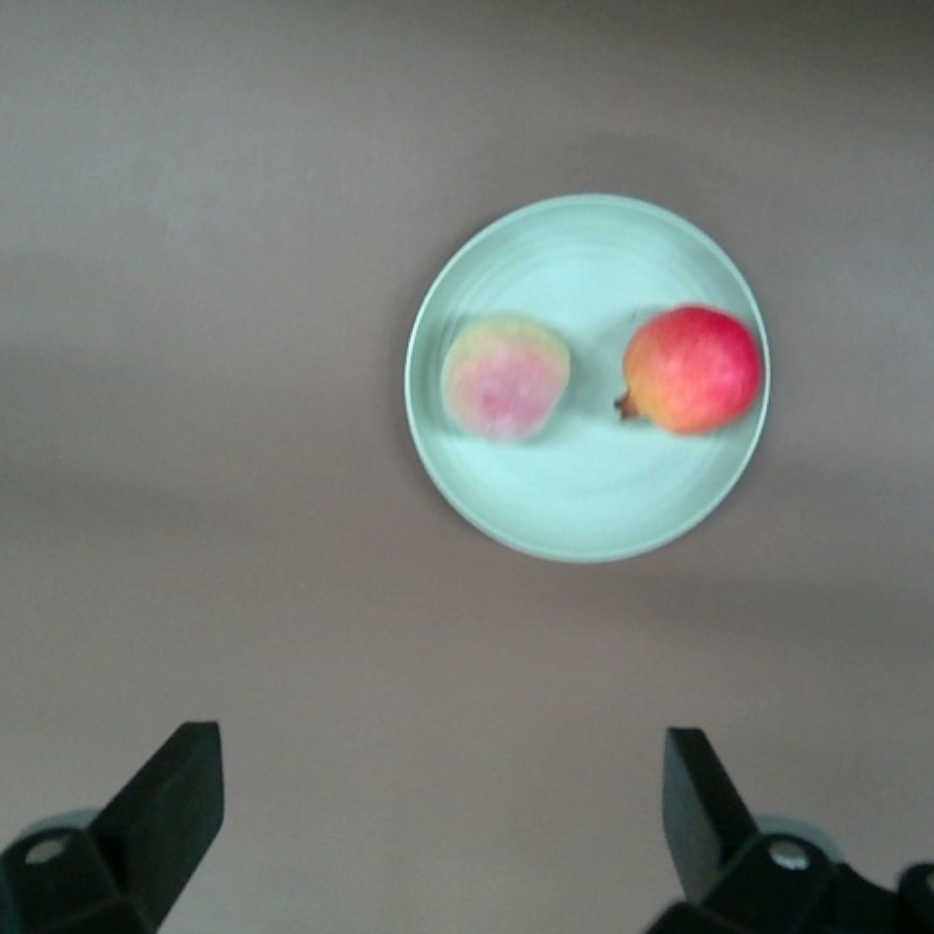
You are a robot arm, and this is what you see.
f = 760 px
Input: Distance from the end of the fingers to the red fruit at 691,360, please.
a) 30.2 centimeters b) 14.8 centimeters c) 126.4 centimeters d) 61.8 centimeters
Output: a) 30.2 centimeters
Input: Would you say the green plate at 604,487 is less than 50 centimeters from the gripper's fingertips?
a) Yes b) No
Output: a) Yes
